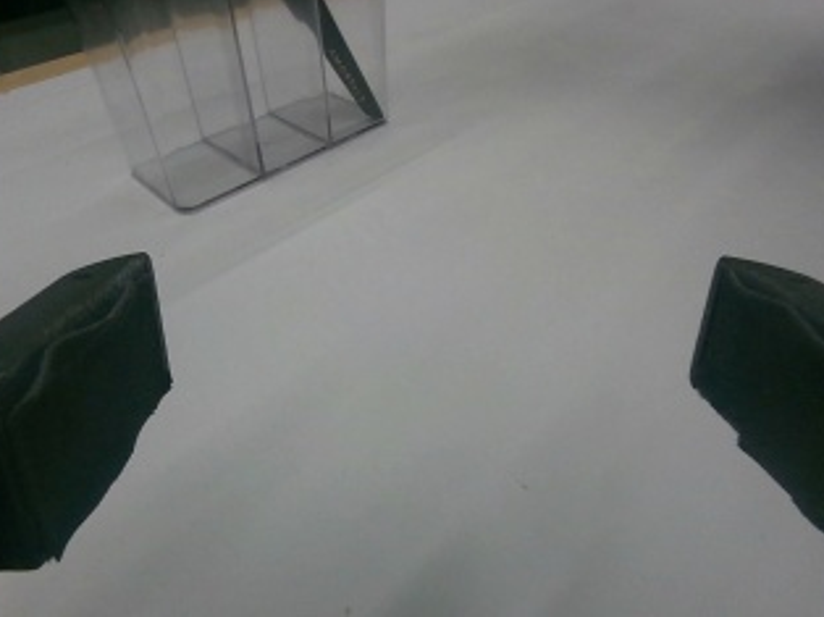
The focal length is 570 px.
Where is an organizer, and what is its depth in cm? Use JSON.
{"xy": [242, 69], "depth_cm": 23.5}
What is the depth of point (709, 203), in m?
0.254
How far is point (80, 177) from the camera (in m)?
0.286
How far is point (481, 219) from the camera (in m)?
0.249
